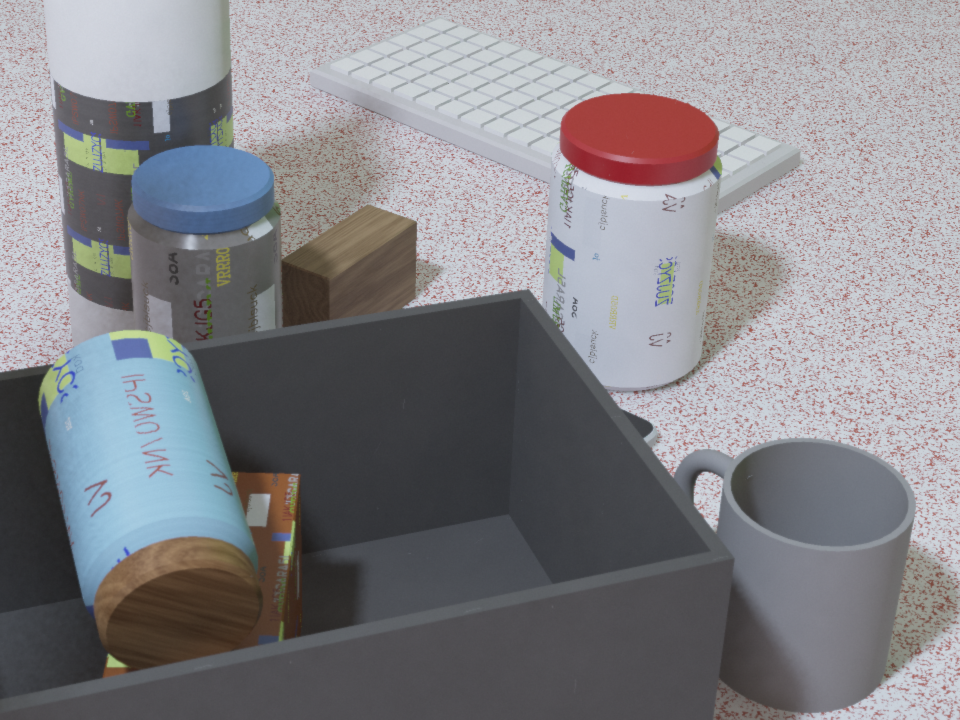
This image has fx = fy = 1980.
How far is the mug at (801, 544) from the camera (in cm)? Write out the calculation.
Physical size ≈ 11.4 cm
Edge pixels: (787, 438), (823, 711)
Size in pixels = √((823 − 787)² + (711 − 438)²) = 275 px
Depth = focal length × physical size / size in pixels = 1980 × 11.4 / 275 = 82.1 cm
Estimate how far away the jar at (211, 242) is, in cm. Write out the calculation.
Physical size ≈ 6.9 cm
Edge pixels: (130, 248), (280, 238)
Size in pixels = √((280 − 130)² + (248 − 238)²) = 150 px
Depth = focal length × physical size / size in pixels = 1980 × 6.9 / 150 = 91.1 cm
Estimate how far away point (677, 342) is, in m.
1.01
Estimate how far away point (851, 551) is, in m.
0.78
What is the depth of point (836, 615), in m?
0.79
